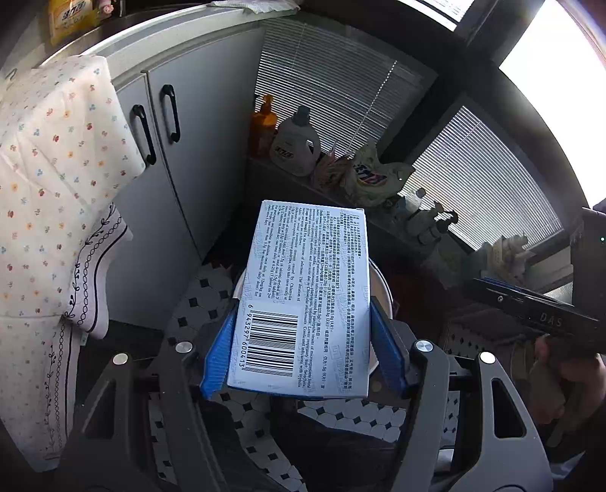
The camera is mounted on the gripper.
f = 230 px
- Tell me how far into the scene the light blue carton near 307,257 sits, measured from the camera. Answer in metres. Tell me briefly.
- I'd estimate 0.114 m.
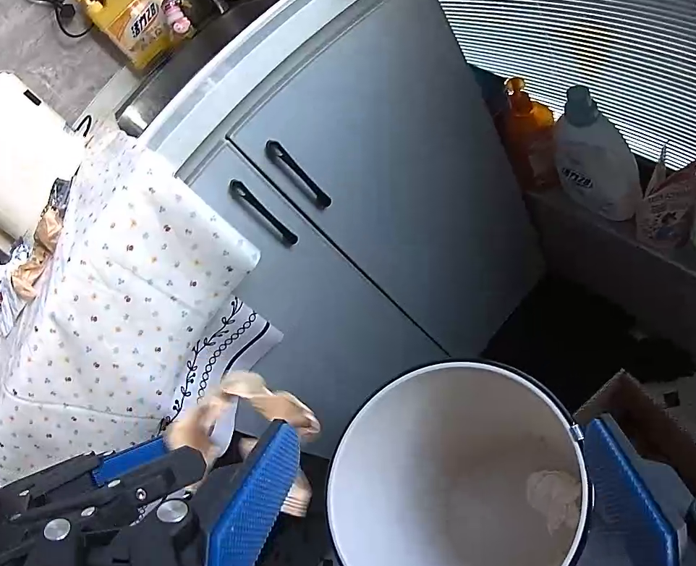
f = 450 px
- Tell me how far into the scene the white bin near 455,501 sits, measured from the camera. Answer in metres. Tell me briefly.
- I'd estimate 0.500 m.
